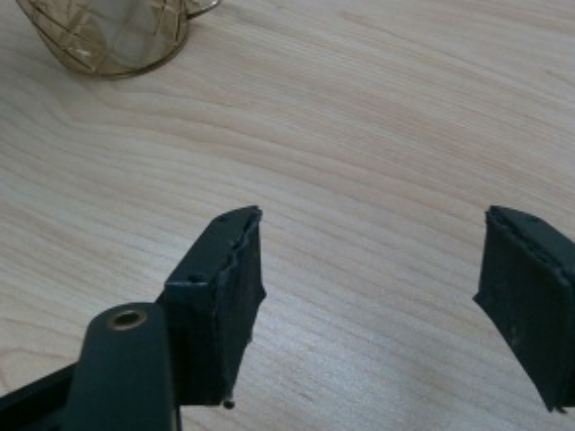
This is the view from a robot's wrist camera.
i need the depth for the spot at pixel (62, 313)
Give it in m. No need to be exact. 0.16
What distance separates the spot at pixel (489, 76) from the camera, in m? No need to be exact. 0.21
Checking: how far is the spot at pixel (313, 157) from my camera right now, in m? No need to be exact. 0.19
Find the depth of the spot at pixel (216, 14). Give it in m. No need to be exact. 0.25
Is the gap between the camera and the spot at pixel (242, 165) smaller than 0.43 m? Yep.
